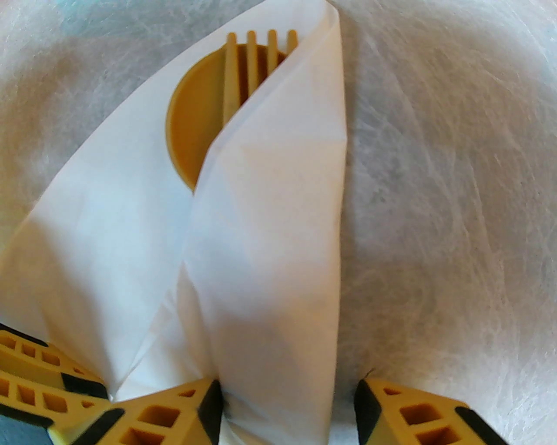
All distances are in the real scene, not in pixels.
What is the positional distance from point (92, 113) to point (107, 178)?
0.096 feet

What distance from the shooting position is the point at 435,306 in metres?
0.085

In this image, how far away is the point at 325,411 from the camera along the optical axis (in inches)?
2.91

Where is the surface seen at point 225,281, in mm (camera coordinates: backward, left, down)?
(-74, 14, 11)

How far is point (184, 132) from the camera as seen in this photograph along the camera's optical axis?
0.076 meters

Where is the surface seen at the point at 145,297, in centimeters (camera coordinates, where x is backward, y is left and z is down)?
(-9.0, 4.7, 2.0)

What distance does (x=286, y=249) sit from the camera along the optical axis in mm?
70

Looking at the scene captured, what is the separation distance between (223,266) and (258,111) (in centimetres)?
4.0

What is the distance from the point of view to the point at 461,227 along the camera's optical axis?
82 mm

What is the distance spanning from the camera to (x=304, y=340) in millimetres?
71

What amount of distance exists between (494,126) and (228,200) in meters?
0.095

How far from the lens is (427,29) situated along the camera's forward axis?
2.92 inches

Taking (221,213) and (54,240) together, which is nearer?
(221,213)

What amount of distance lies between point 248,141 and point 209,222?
0.022 metres

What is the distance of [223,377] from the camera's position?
8.1cm

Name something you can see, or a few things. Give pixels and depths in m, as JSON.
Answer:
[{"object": "fork", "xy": [261, 52], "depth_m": 0.073}]

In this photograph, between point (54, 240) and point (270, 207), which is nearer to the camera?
point (270, 207)
